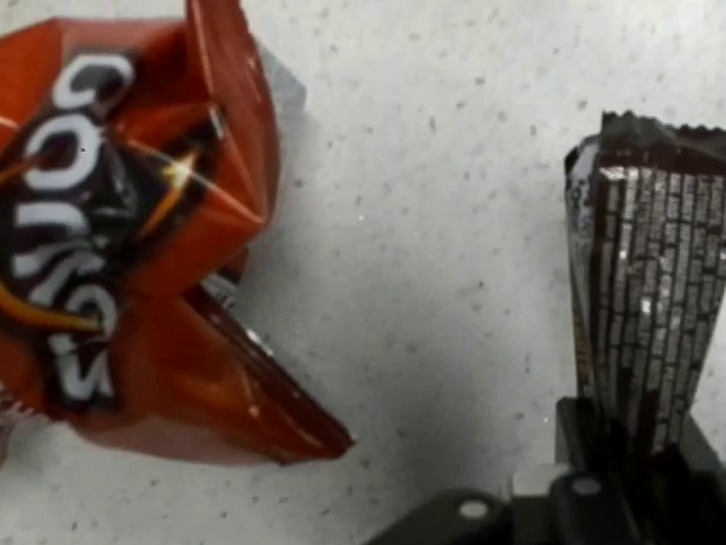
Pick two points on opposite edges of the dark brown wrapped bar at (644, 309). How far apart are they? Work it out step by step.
Real size ≈ 5.6 cm
Edge pixels: (627, 441), (669, 125)
Apparent size = √((669 - 627)² + (441 - 125)²) = 319 px
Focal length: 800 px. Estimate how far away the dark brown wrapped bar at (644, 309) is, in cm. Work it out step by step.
Depth = focal length × real size / apparent size = 800 × 5.6 / 319 = 14.0 cm
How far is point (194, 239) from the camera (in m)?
0.15
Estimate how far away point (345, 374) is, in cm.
22.0
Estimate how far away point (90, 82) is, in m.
0.15
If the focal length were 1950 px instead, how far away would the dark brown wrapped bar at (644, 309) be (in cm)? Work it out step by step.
Depth = focal length × real size / apparent size = 1950 × 5.6 / 319 = 34.2 cm
